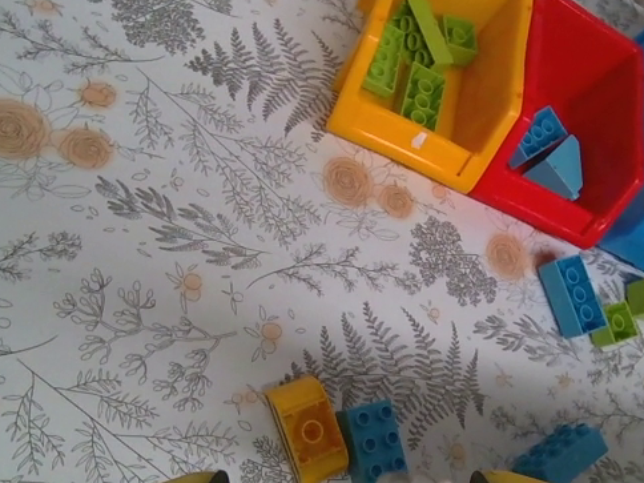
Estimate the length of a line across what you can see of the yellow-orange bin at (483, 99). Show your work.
True size ≈ 12.7 cm
Edges: (346, 62), (522, 93)
Size in the image = √((522 − 346)² + (93 − 62)²) = 179 px
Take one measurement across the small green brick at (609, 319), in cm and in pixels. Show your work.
True size ≈ 3.2 cm
Edges: (605, 306), (617, 343)
Size in the image = √((617 − 605)² + (343 − 306)²) = 39 px
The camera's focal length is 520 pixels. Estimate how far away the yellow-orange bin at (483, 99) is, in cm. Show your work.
Depth = focal length × true size ÷ size in the image = 520 × 12.7 ÷ 179 = 36.9 cm
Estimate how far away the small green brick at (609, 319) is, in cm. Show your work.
Depth = focal length × true size ÷ size in the image = 520 × 3.2 ÷ 39 = 42.7 cm
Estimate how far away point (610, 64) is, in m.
0.455
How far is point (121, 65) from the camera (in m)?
0.339
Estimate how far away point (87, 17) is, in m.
0.338
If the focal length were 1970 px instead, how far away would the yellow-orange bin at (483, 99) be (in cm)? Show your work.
Depth = focal length × true size ÷ size in the image = 1970 × 12.7 ÷ 179 = 139.8 cm
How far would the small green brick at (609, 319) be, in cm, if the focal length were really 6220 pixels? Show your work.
Depth = focal length × true size ÷ size in the image = 6220 × 3.2 ÷ 39 = 510.4 cm
